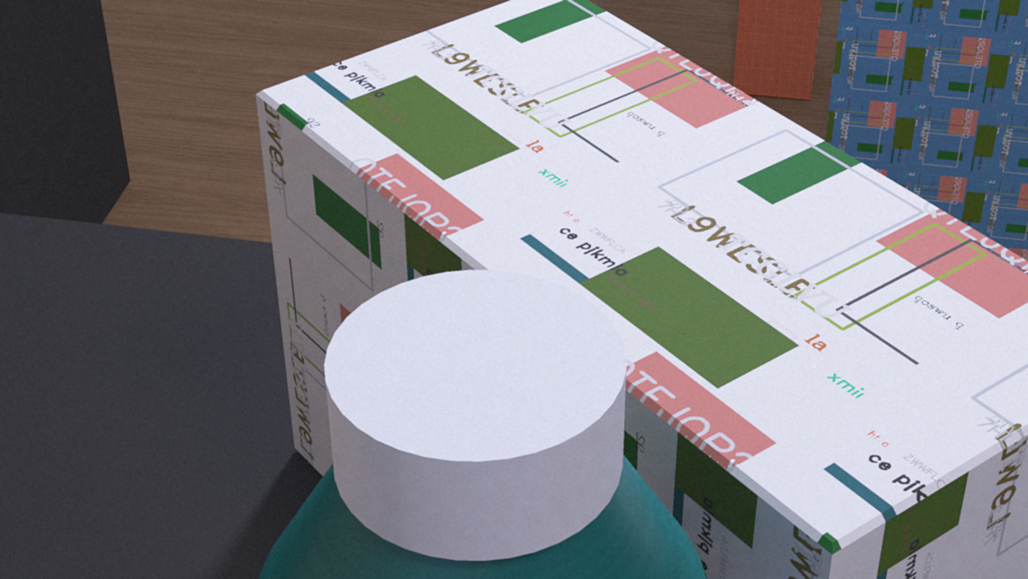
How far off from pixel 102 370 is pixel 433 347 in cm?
18.5

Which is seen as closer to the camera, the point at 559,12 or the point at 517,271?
the point at 517,271

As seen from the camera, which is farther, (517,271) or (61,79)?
(61,79)

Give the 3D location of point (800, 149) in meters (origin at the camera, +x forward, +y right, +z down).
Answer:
(0.268, 0.043, -0.021)

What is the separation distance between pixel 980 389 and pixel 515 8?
11.7 cm

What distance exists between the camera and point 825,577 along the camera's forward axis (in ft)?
0.671

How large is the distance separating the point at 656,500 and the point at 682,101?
0.100 meters

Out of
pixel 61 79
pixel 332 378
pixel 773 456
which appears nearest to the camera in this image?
pixel 332 378

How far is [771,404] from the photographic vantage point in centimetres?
22.1

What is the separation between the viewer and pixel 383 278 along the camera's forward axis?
27.1cm

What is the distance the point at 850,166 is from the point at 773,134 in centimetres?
1.4

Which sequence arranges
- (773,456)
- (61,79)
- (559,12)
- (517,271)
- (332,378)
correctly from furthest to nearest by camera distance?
(61,79) > (559,12) > (517,271) > (773,456) > (332,378)

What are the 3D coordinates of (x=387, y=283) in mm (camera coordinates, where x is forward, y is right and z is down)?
(271, -19, -1)

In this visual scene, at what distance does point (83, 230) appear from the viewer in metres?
0.387

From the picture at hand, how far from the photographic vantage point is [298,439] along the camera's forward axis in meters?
0.326

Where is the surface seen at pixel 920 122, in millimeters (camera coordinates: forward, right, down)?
(1428, 326, -134)

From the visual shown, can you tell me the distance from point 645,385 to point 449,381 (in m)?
0.055

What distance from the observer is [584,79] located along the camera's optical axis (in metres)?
0.285

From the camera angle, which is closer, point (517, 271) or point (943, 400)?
point (943, 400)

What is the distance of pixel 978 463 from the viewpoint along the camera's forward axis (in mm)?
213

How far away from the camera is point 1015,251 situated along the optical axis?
148.2 centimetres

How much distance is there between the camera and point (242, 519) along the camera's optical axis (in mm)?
316
